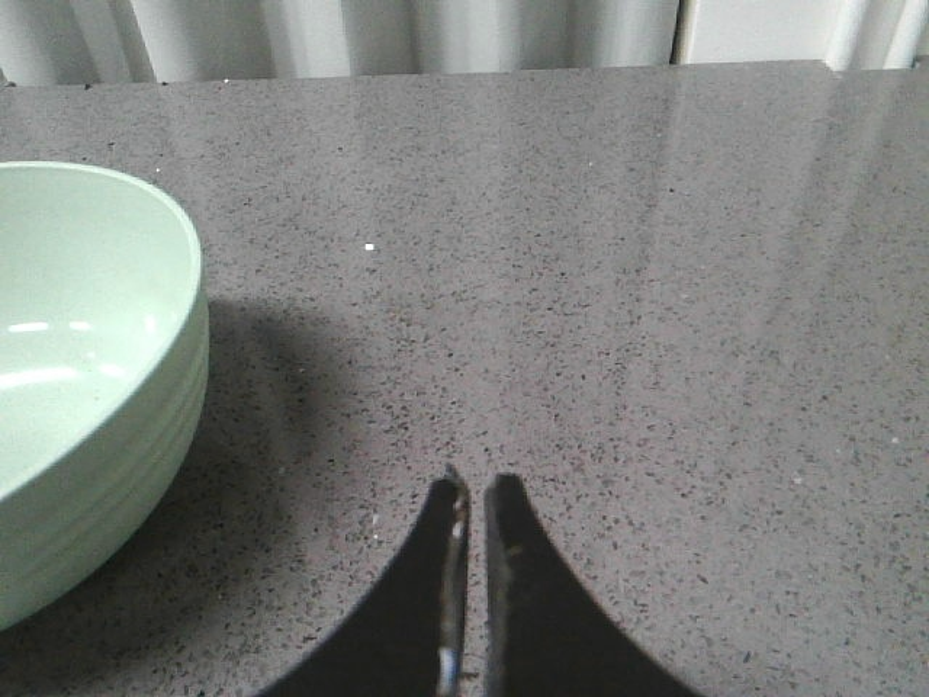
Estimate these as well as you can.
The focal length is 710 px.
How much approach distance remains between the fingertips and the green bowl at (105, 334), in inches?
The green bowl at (105, 334) is 7.7 in ahead.

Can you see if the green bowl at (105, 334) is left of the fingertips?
yes

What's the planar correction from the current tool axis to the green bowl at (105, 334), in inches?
You'd move 6.2 in left and 1.5 in down.

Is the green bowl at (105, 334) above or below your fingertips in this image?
The green bowl at (105, 334) appears above the fingertips in the image.

